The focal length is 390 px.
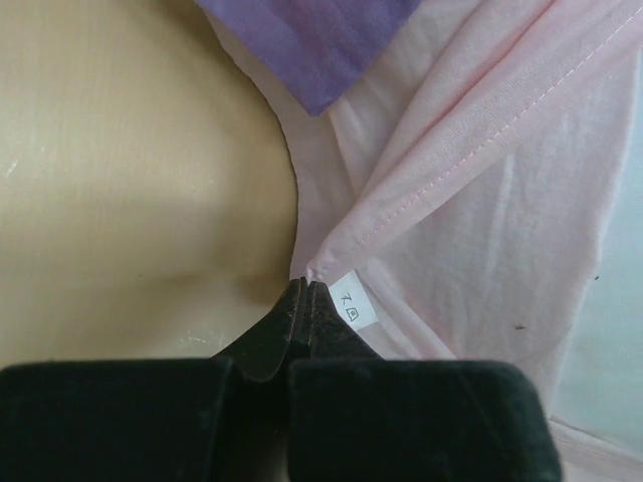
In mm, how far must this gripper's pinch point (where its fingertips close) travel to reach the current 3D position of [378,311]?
65

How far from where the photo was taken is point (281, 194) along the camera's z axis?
0.646 feet

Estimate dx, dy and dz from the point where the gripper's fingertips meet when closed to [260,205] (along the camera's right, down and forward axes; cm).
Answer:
(-2.5, -3.6, 4.3)

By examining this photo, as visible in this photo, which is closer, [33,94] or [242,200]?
[33,94]

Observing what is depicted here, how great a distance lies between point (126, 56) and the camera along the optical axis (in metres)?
0.16

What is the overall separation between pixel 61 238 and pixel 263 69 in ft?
0.36

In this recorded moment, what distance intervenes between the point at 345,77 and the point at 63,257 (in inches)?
5.26

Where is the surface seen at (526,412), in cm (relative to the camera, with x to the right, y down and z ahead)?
(1.6, 1.3, 3.2)

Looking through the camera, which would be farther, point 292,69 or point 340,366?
point 292,69

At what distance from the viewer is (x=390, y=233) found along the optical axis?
161 mm

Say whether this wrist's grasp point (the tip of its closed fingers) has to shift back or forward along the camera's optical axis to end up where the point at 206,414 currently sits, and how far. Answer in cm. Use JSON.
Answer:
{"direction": "back", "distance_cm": 11.4}

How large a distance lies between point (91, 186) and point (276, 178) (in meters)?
0.08

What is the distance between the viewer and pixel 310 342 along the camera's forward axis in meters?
0.09

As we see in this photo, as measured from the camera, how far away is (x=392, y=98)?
0.17m

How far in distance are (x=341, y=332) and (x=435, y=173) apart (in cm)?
9.3

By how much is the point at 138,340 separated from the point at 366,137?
135 millimetres

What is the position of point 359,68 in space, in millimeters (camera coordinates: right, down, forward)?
(14, -74, 162)

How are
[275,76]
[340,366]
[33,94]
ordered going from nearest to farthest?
[340,366] → [33,94] → [275,76]

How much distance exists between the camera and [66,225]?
0.496 feet

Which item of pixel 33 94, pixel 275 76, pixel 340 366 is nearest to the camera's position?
pixel 340 366

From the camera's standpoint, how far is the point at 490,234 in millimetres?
198

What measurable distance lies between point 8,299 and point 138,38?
113 mm

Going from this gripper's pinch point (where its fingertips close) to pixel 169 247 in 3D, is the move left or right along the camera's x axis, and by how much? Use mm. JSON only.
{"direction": "left", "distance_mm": 62}

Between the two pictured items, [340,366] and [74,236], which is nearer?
[340,366]

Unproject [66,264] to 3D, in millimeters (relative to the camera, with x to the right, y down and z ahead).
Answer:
(-101, 7, 152)

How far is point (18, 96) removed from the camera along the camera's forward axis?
0.14 metres

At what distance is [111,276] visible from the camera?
0.528 feet
